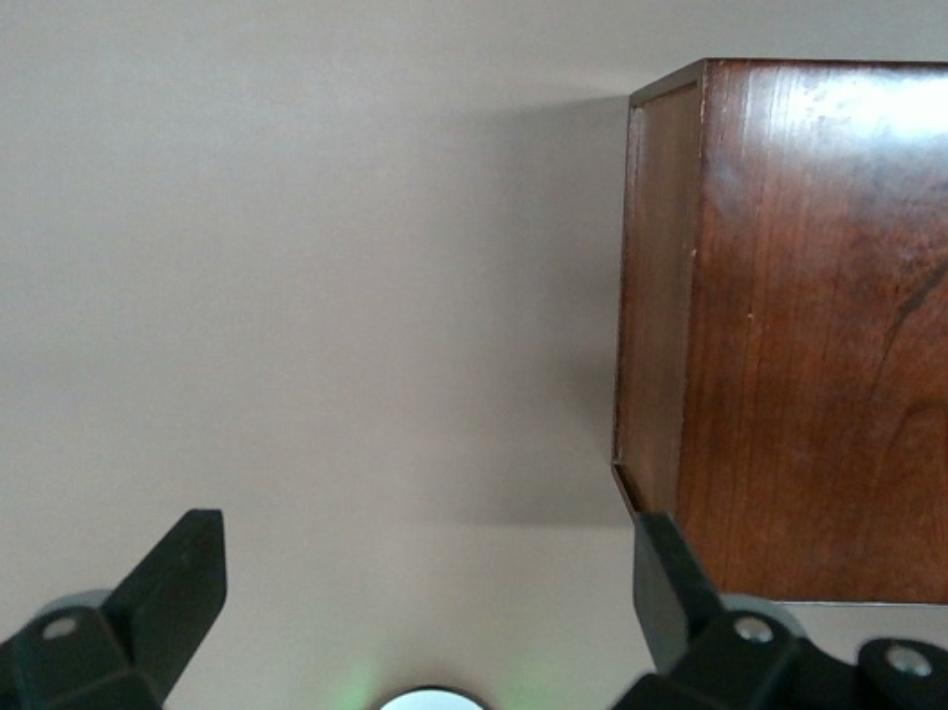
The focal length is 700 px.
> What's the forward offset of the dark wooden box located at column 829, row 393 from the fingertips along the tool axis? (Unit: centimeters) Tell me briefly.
Still 26.5 centimeters.
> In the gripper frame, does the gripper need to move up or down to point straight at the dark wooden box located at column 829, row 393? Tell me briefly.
Move down.
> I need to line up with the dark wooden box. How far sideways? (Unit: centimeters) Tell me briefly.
Best guess: 23.1 centimeters right.
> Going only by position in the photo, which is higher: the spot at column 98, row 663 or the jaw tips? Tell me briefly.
In the photo, the jaw tips appear higher than the spot at column 98, row 663.
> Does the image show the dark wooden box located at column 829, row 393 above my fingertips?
Yes.
